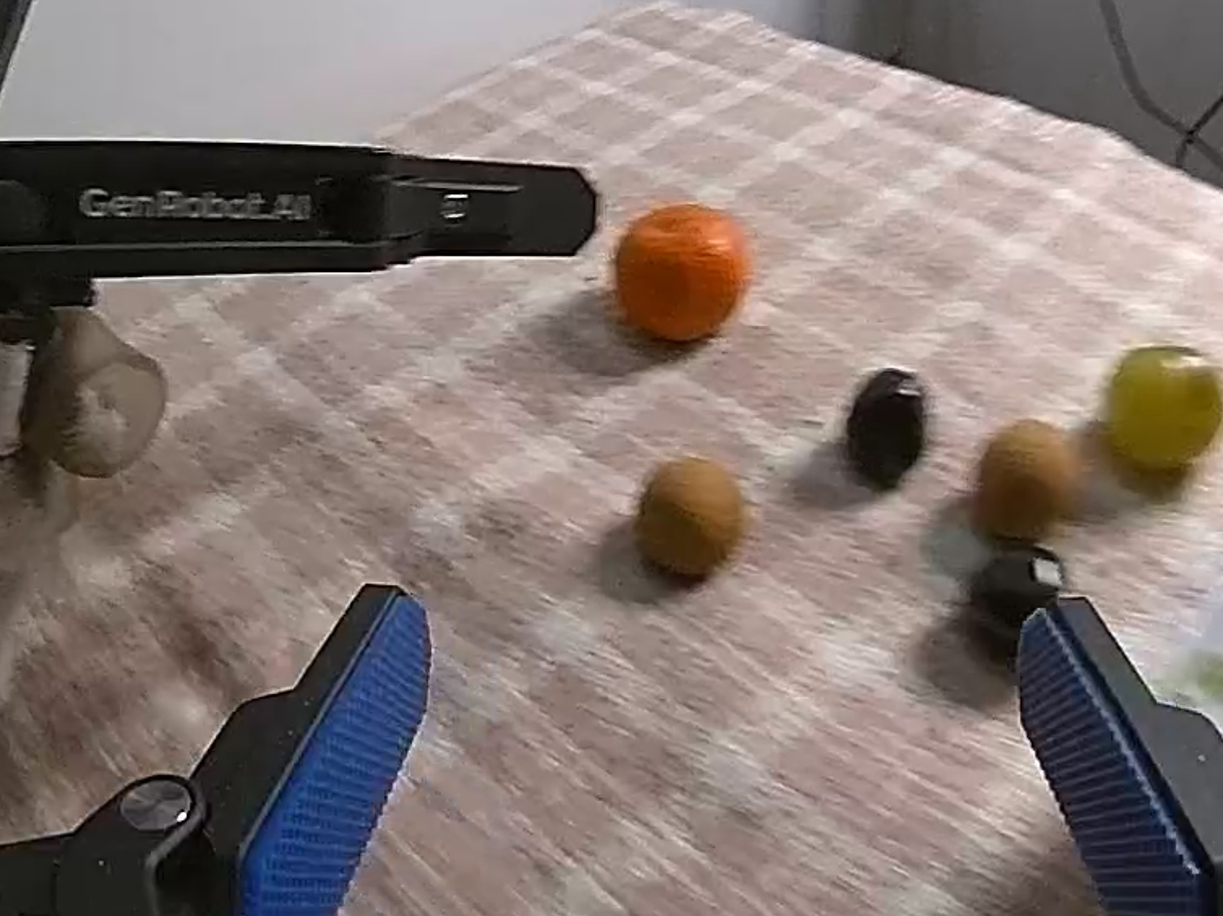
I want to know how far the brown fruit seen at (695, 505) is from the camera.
8.5 in

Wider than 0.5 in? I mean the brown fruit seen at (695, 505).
yes

